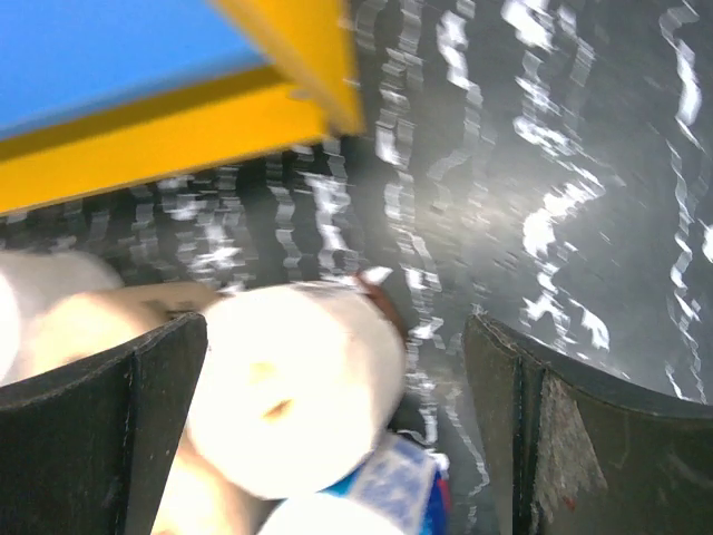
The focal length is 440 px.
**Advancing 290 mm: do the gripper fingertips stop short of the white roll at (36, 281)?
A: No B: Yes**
A

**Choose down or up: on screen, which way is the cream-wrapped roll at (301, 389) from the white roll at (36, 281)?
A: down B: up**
A

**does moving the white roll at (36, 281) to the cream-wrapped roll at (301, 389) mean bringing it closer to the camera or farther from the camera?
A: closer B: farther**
A

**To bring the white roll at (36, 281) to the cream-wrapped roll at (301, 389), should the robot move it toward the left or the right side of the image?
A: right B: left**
A

